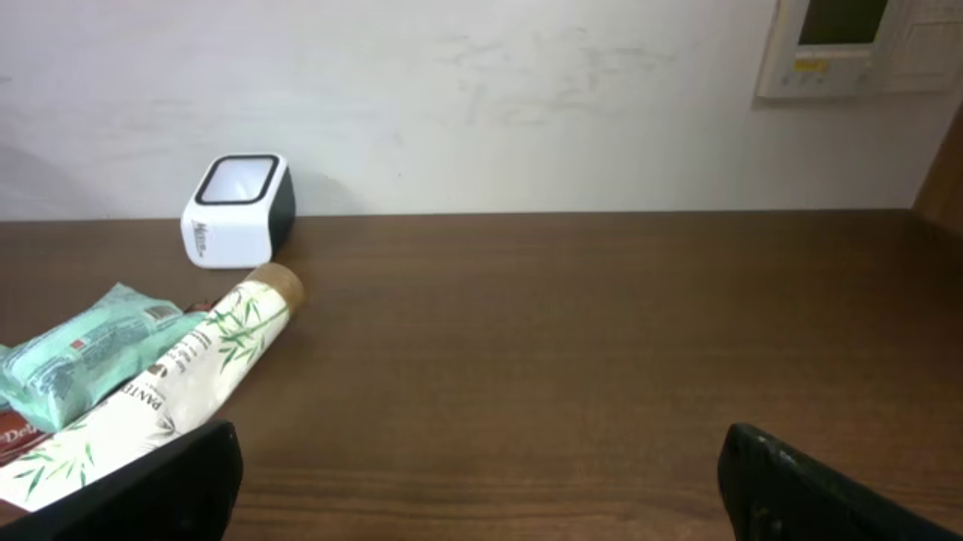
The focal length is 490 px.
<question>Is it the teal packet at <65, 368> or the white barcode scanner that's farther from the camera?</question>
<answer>the white barcode scanner</answer>
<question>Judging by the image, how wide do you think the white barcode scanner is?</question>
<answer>~11.6cm</answer>
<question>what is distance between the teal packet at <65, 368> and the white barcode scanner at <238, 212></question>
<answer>~23.7cm</answer>
